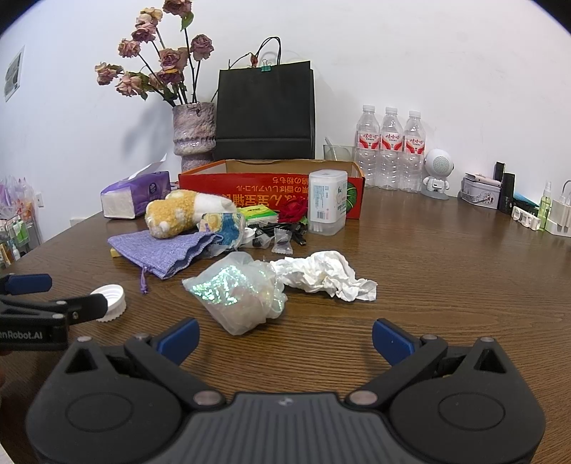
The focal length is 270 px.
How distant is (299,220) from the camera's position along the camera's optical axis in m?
0.376

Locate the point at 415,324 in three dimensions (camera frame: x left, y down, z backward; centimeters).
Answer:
(-10.6, 5.6, -19.5)

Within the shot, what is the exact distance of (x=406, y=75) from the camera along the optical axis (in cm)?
54.7

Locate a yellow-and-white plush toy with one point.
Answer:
(178, 212)

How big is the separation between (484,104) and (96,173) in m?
1.450

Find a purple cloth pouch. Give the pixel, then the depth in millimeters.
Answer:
(165,250), 288 millimeters

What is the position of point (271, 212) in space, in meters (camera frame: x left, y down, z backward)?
(0.022, -0.066, -0.387)

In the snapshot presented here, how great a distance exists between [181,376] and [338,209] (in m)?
0.323

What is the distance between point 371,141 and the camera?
60.9 centimetres

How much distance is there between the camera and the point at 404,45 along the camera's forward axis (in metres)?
0.503

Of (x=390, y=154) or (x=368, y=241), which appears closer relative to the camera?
(x=368, y=241)

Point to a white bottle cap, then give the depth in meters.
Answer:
(113, 302), 0.196 meters

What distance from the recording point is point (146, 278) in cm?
25.9

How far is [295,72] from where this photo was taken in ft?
1.712

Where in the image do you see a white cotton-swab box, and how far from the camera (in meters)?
(328,201), 0.341 meters

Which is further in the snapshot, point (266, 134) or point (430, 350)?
point (266, 134)

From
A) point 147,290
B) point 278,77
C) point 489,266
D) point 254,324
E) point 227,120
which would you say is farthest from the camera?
point 227,120

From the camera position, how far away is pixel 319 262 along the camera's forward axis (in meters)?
0.224

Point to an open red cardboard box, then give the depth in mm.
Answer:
(271, 186), 422 mm

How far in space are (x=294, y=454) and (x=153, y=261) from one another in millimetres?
273

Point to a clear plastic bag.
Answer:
(242,289)

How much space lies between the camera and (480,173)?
0.610 m

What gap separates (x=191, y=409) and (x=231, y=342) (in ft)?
0.445
